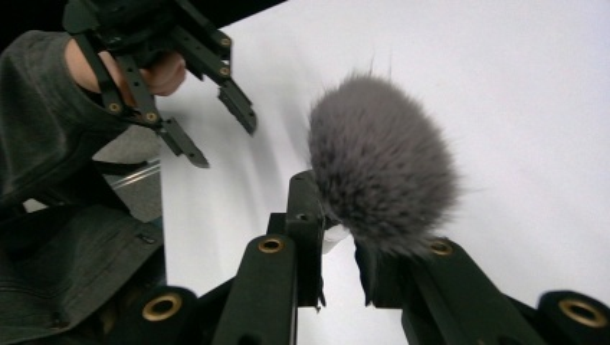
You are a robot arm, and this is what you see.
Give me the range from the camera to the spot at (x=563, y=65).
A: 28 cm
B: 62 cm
A
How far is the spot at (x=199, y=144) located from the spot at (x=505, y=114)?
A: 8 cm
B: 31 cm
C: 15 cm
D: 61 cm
B
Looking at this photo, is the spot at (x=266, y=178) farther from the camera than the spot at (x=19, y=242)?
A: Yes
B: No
B
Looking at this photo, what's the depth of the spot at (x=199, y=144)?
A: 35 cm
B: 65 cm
A
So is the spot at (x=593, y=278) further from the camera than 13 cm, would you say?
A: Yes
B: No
A
